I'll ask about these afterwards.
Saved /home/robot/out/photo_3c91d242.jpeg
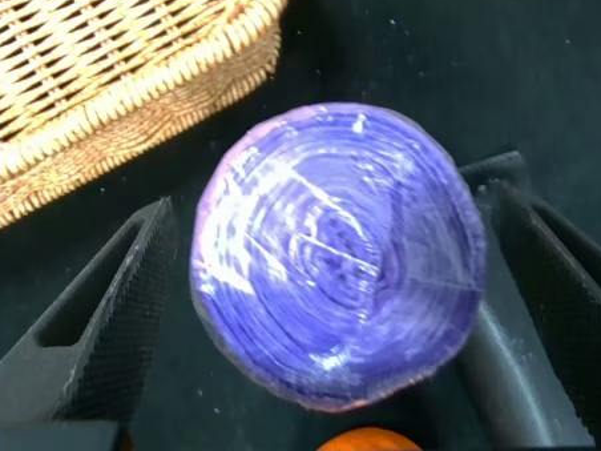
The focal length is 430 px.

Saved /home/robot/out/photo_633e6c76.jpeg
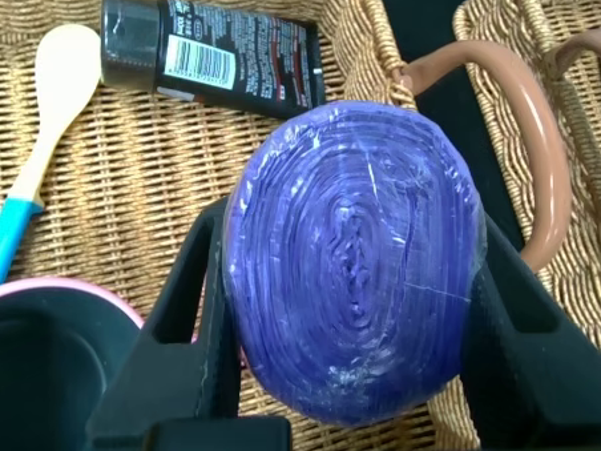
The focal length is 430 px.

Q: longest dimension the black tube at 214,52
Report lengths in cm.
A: That's around 12.8 cm.
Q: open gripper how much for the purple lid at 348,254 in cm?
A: I'd put it at 5.1 cm.
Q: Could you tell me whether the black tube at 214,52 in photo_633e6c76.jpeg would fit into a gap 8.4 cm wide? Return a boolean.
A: true
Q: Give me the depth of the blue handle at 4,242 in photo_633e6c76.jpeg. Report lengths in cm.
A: Around 21.1 cm.
